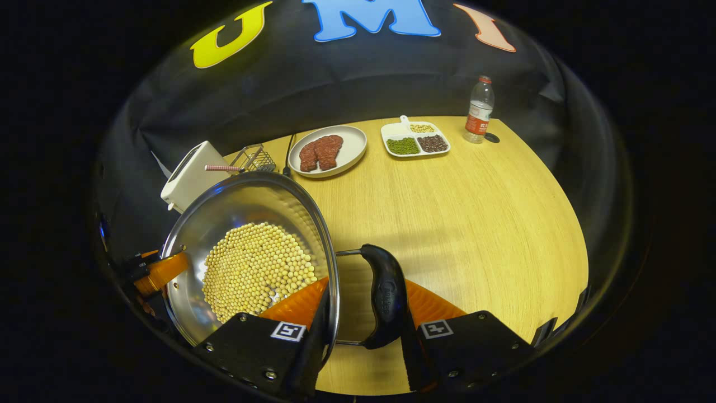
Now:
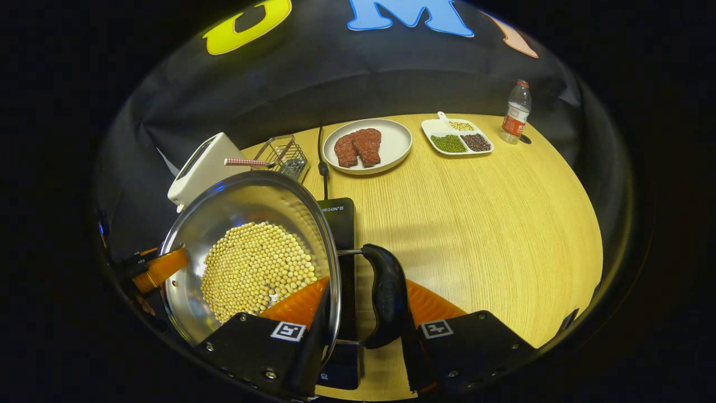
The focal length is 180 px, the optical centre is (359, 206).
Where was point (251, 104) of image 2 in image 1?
[232, 115]
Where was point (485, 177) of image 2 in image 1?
[435, 177]
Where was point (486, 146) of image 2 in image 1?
[443, 147]
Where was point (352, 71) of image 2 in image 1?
[318, 82]
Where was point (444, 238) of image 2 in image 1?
[382, 234]
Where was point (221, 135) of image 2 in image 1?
[206, 143]
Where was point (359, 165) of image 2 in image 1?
[317, 169]
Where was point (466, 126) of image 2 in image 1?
[426, 128]
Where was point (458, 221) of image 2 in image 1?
[399, 219]
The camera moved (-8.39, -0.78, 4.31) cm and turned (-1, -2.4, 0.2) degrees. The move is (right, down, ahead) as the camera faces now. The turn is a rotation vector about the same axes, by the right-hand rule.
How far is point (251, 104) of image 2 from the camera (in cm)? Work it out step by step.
Match in image 1: (232, 115)
Lens distortion: too large to triangulate
Estimated depth ≈ 38.6 cm
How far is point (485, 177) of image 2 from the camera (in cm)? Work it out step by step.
Match in image 1: (435, 177)
Lens distortion: too large to triangulate
Estimated depth ≈ 30.7 cm
